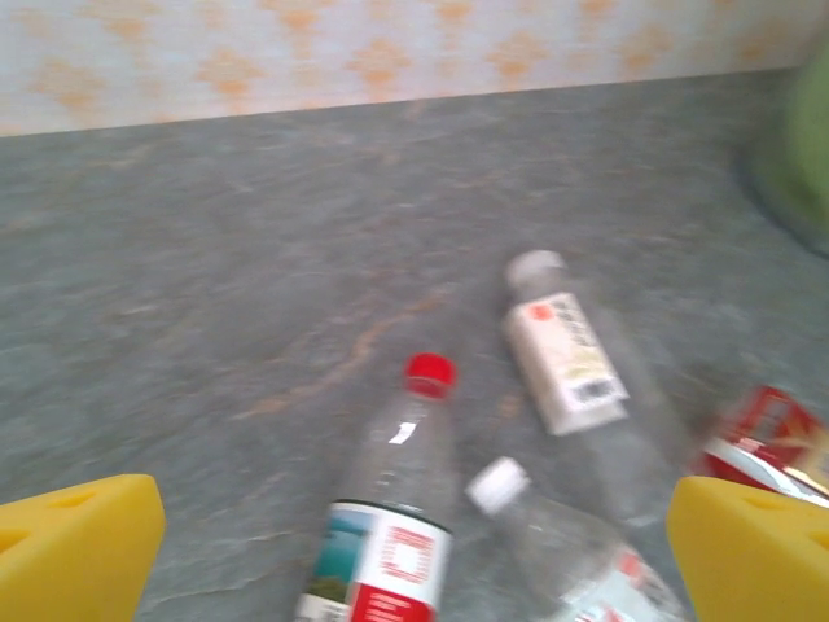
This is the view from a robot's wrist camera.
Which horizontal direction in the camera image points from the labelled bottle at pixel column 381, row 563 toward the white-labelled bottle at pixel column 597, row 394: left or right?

Right.

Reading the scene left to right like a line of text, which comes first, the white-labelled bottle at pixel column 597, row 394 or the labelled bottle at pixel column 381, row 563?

The labelled bottle.

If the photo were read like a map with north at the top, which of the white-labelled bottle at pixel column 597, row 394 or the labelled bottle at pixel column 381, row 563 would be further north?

The white-labelled bottle.

